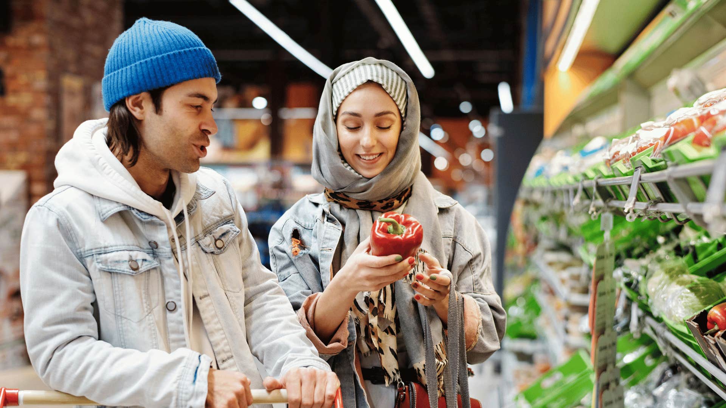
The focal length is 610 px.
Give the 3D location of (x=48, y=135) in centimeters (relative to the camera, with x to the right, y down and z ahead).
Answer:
(-315, -69, 608)

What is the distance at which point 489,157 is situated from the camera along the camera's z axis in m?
40.3

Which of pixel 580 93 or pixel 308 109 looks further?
pixel 308 109

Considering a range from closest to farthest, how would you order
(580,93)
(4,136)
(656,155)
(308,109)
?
(656,155) < (580,93) < (4,136) < (308,109)

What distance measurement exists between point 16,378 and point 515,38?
13418mm

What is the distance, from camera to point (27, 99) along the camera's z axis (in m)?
6.03

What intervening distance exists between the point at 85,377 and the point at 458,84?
21.6 m

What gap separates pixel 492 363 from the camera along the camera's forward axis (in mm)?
6359

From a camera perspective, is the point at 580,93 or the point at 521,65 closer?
the point at 580,93

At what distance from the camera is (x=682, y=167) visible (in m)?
1.02

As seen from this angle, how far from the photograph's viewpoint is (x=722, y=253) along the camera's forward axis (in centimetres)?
169

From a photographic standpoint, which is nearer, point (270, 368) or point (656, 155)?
point (656, 155)

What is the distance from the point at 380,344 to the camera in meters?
1.69

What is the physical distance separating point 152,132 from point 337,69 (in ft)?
1.87

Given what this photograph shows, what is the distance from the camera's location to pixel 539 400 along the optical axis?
3.23 m

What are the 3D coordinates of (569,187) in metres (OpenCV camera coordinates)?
(0.87, -0.07, 2.54)

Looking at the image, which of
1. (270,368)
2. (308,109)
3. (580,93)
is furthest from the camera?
(308,109)

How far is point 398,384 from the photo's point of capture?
5.46 feet

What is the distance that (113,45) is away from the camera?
4.80 ft

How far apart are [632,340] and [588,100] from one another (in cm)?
176

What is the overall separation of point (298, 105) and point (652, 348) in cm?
1414

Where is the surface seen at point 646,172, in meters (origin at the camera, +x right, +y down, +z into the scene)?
(0.63, -0.07, 1.34)

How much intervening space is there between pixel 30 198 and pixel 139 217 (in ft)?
17.5
